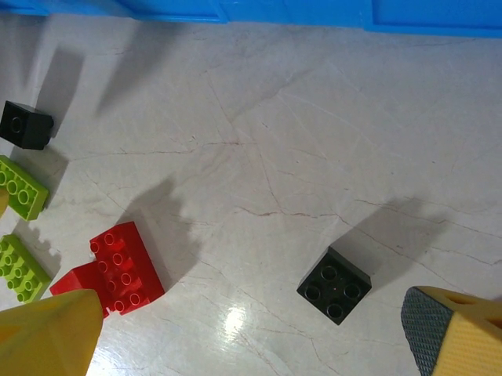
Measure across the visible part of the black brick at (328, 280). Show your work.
Physical size ≈ 3.2 cm
Edge pixels: (312, 268), (357, 303)
Apparent size = √((357 - 312)² + (303 - 268)²) = 57 px
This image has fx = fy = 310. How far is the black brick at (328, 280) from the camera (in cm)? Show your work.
Depth = focal length × physical size / apparent size = 310 × 3.2 / 57 = 17.4 cm
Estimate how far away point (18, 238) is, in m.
0.291
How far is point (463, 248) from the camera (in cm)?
17.7
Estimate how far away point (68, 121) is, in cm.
26.6
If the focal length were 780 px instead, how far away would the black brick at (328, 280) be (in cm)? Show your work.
Depth = focal length × physical size / apparent size = 780 × 3.2 / 57 = 43.8 cm
